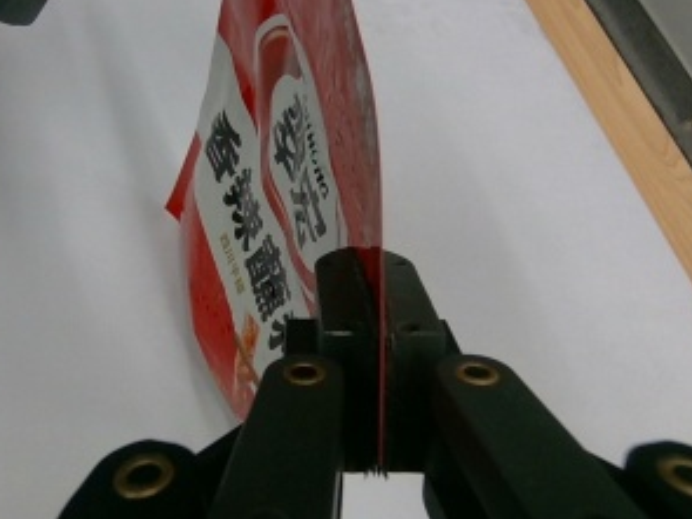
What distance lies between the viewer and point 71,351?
9.78 inches

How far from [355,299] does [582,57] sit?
446 millimetres

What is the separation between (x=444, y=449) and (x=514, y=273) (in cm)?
27.3

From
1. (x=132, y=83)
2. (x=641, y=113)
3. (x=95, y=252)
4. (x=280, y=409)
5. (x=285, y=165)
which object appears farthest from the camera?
(x=641, y=113)

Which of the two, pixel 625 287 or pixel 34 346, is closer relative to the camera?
pixel 34 346

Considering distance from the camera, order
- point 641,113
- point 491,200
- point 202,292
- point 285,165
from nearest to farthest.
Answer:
1. point 285,165
2. point 202,292
3. point 491,200
4. point 641,113

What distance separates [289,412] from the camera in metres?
0.063

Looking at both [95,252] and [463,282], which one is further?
[463,282]

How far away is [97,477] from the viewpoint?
0.054 metres

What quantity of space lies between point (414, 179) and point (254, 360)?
18.5cm

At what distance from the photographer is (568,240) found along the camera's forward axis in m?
0.348

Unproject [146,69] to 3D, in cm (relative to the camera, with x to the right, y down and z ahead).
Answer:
(-12.8, -12.2, 31.8)

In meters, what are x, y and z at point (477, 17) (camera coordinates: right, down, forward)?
(0.103, -0.191, 0.406)

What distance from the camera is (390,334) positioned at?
0.080 metres

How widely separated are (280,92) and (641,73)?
4.938 ft

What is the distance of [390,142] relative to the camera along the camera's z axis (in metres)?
0.343

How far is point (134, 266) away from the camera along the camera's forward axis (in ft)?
0.890

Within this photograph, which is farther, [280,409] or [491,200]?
[491,200]

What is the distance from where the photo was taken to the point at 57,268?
0.261 meters

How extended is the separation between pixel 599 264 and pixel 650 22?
1.309m

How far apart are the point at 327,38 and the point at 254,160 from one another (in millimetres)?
80

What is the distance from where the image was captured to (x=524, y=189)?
1.166 ft

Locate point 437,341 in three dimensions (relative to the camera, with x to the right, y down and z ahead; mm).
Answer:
(14, 13, 80)
